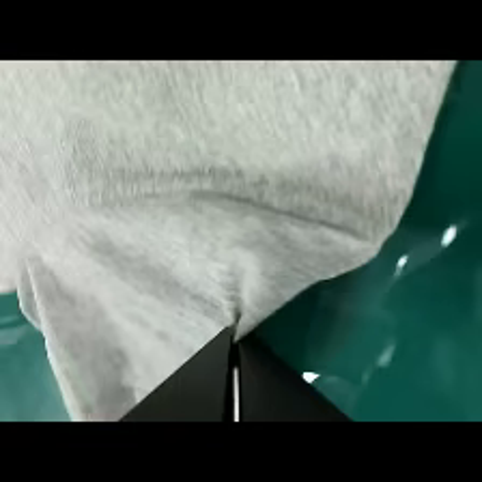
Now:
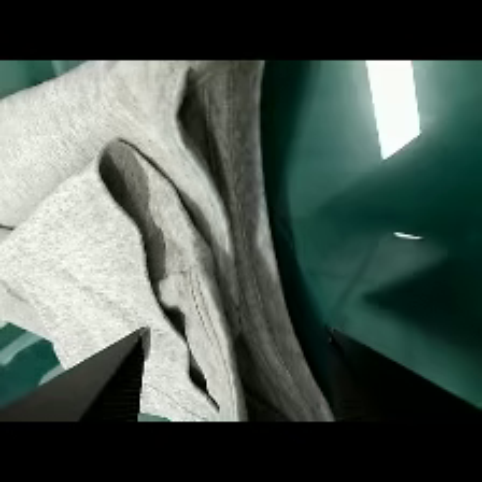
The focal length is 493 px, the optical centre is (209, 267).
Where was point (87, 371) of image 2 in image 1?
on the gripper
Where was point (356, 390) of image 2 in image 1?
on the gripper
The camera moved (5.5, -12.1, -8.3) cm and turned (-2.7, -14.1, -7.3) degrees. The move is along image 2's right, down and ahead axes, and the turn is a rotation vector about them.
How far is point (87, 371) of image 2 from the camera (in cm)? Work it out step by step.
In image 1: it moves with the camera, so can't triangulate
Depth by eye: about 13.0 cm
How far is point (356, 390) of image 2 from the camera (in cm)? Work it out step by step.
In image 1: it moves with the camera, so can't triangulate
Depth by eye: about 13.4 cm
